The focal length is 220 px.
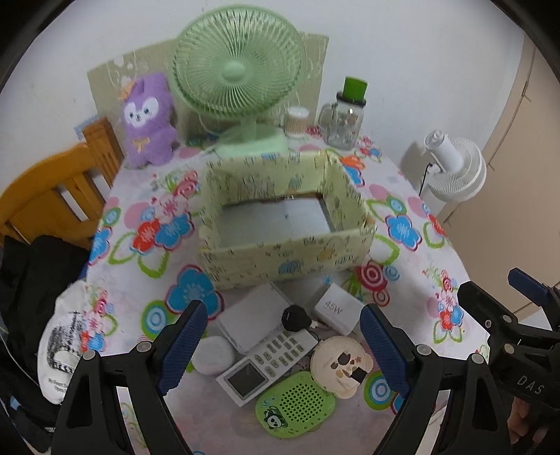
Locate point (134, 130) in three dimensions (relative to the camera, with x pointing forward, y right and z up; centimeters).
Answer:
(33.8, -32.3, 25.0)

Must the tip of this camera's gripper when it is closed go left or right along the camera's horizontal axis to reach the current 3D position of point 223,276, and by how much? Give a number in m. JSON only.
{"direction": "left", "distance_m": 0.067}

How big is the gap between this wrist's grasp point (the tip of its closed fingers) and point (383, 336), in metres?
0.066

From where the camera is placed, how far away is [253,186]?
322 mm

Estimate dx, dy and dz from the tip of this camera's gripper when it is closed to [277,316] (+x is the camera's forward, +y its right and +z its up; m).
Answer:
(0.111, -0.006, -0.049)

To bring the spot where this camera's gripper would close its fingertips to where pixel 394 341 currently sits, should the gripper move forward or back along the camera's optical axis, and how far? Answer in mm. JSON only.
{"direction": "back", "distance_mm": 55}

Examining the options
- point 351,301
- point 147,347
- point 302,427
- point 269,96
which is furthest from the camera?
point 269,96

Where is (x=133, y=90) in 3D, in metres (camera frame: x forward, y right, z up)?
(0.297, -0.330, 0.342)

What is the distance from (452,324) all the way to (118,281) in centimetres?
56.0

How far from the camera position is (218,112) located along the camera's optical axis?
31.1cm

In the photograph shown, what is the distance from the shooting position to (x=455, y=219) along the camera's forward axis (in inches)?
41.92

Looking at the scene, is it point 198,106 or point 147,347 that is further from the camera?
point 198,106

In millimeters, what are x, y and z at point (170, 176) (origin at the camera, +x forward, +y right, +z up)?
(403, -242, 147)

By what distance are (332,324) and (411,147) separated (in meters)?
0.845

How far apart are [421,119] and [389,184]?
1.582 ft

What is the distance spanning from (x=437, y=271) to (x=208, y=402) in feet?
1.380

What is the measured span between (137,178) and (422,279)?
0.620 m

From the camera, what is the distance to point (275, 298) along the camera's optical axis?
0.827ft

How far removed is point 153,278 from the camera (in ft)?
0.912

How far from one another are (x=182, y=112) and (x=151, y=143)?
0.130m

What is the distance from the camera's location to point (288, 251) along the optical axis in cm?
22.2

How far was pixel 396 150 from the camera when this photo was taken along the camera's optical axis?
2.370ft

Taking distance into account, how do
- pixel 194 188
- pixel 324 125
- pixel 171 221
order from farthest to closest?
pixel 324 125
pixel 194 188
pixel 171 221

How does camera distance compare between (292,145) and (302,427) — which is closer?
(302,427)

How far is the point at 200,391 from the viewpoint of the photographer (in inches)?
8.02

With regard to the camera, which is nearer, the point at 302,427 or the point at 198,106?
the point at 302,427

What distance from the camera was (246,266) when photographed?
0.230m
